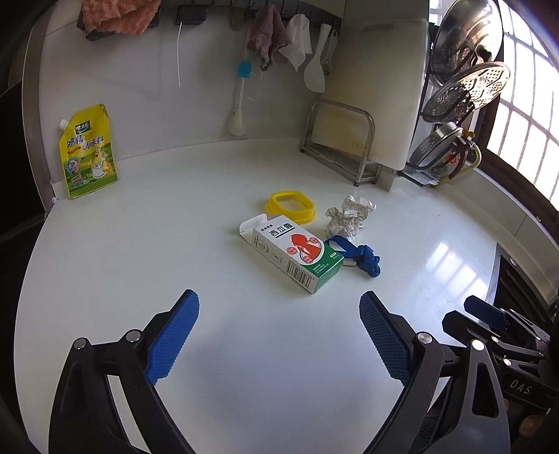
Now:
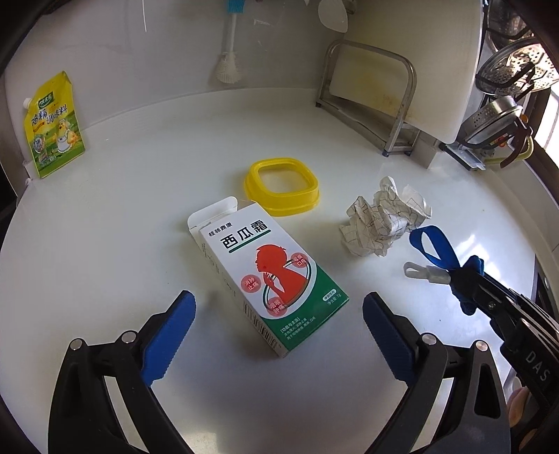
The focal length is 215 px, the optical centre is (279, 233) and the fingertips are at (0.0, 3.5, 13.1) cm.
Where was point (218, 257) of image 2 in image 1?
[270, 240]
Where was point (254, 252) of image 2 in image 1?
[289, 237]
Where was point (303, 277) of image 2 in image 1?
[318, 247]
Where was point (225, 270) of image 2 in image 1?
[276, 246]
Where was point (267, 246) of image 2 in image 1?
[295, 234]
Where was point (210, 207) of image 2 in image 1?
[252, 219]
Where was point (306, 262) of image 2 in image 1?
[317, 241]
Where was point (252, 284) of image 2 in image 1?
[292, 250]
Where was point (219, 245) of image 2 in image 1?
[269, 235]
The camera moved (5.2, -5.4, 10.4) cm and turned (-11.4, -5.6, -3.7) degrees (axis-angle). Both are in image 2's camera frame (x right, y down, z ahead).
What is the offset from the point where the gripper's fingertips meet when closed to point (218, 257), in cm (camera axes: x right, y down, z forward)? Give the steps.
Same point in image 1: (270, 240)
Lens distortion: small
With the camera's turn undone = (270, 240) rotated by (11.4, 5.6, 3.7) degrees = (292, 197)
Disparity in x = 292 - 218 = 74 px
Pixels from centre = 292 - 279 = 13 px
Depth = (focal length * move right - pixels from centre * move ahead) / disparity = (215 * 5.2 - 13 * 10.4) / 74 = (1118 - 135.2) / 74 = 982.8 / 74 = 13.3 cm
Right of the camera: about -4.0 cm
Down from the camera: about 1.5 cm
Offset = (right, down, depth) - fingertips = (-4.0, 1.5, 13.3) - (0.0, 3.5, 13.1) = (-4.0, -2.0, 0.2) cm
If I closed now, would that point be between the fingertips? no
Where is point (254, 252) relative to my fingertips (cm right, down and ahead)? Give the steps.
Same point in image 1: (289, 237)
Lens distortion: small
With the camera's turn undone = (289, 237) rotated by (11.4, 5.6, 3.7) degrees = (312, 195)
Disparity in x = 312 - 254 = 58 px
Pixels from centre = 312 - 279 = 33 px
Depth = (focal length * move right - pixels from centre * move ahead) / disparity = (215 * 5.2 - 33 * 10.4) / 58 = (1118 - 343.2) / 58 = 774.8 / 58 = 13.4 cm
Right of the camera = (x - centre x) * depth / focal length = (254 - 279) * 13.4 / 215 = -1.6 cm
Down from the camera = (y - centre y) * depth / focal length = (252 - 233) * 13.4 / 215 = 1.2 cm
Offset = (right, down, depth) - fingertips = (-1.6, 1.2, 13.4) - (0.0, 3.5, 13.1) = (-1.6, -2.3, 0.3) cm
If I closed now, would that point be between the fingertips? no
